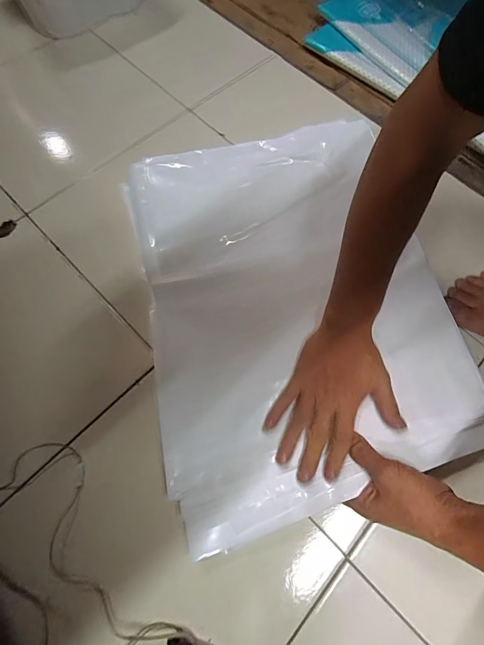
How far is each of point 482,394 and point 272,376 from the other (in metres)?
0.241

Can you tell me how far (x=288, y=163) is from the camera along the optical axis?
0.505m

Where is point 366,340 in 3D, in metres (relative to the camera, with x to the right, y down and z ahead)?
(0.139, 0.017, 0.375)

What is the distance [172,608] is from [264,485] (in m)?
0.136

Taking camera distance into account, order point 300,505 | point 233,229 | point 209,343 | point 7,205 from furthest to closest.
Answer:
point 7,205 → point 233,229 → point 209,343 → point 300,505

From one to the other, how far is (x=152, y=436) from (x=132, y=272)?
20.7 centimetres

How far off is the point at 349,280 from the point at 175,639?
373 millimetres

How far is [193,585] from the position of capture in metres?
0.399

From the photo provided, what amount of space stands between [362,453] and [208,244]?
313mm

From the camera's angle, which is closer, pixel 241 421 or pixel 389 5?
pixel 241 421

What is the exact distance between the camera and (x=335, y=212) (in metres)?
0.477

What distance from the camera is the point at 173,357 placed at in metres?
0.424

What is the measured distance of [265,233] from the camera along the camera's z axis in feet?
1.572

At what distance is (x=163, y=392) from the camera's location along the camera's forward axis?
41.2cm

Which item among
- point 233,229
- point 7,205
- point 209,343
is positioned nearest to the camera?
point 209,343

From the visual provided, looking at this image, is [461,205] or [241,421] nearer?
[241,421]

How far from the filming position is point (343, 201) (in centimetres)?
48.2

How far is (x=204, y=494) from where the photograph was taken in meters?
0.389

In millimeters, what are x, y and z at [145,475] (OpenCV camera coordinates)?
(-95, 159, 433)

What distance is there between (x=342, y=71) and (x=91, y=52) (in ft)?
1.438

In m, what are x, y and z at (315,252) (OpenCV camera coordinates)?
(0.101, -0.095, 0.453)

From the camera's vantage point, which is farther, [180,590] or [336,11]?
[336,11]

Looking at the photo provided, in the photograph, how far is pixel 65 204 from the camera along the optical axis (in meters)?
0.530
